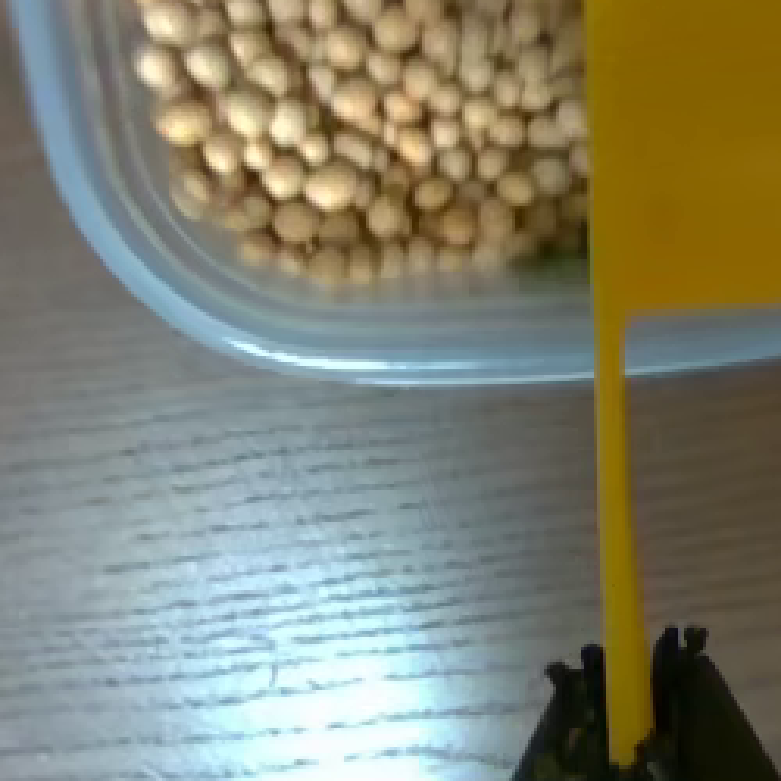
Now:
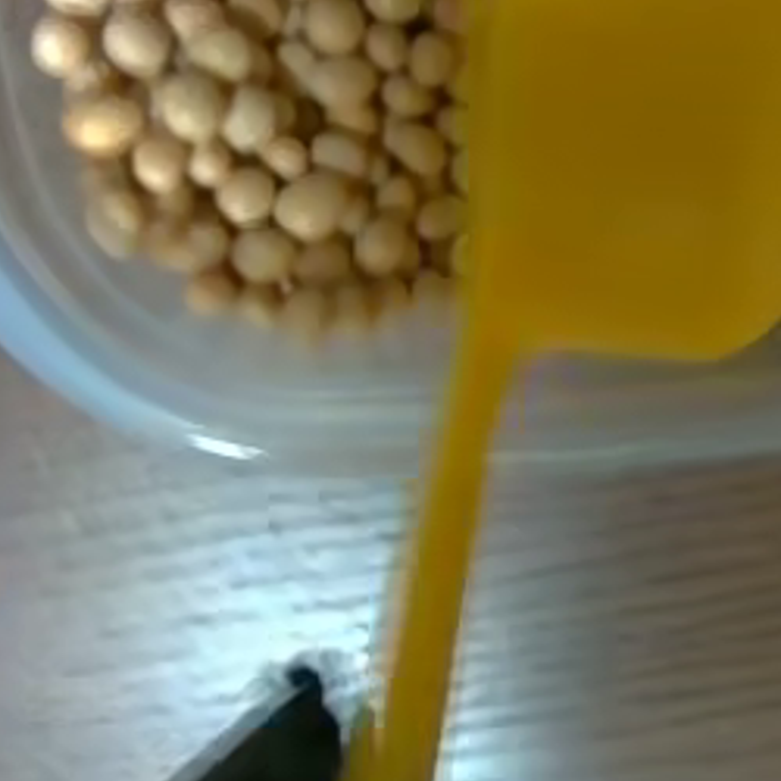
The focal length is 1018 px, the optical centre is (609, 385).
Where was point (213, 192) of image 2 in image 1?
[260, 174]
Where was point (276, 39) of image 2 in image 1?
[307, 63]
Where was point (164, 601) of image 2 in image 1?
[190, 511]
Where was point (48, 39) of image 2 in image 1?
[148, 61]
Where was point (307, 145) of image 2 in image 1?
[330, 140]
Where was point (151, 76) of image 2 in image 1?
[219, 89]
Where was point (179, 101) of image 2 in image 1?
[238, 107]
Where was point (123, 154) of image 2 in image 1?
[197, 145]
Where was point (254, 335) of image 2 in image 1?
[290, 279]
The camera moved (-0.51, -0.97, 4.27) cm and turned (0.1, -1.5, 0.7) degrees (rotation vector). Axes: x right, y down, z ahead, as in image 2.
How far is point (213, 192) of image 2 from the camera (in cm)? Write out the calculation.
Same point in image 1: (260, 174)
Lens distortion: small
Corrected for the turn = (260, 174) rotated by (-0.1, 1.5, -0.7) degrees = (287, 182)
Parallax in x = 287 - 213 = 74 px
Pixels from centre = 287 - 609 = -322 px
Depth = (focal length * move right - pixels from centre * move ahead) / parallax = (1018 * (-0.51) - (-322) * 4.27) / 74 = (-519.18 - (-1374.94)) / 74 = 855.76 / 74 = 11.6 cm
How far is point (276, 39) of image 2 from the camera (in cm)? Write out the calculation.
Same point in image 1: (307, 63)
Lens distortion: small
Corrected for the turn = (307, 63) rotated by (-0.1, 1.5, -0.7) degrees = (332, 71)
Parallax in x = 332 - 276 = 56 px
Pixels from centre = 332 - 609 = -277 px
Depth = (focal length * move right - pixels from centre * move ahead) / parallax = (1018 * (-0.51) - (-277) * 4.27) / 56 = (-519.18 - (-1182.79)) / 56 = 663.61 / 56 = 11.9 cm
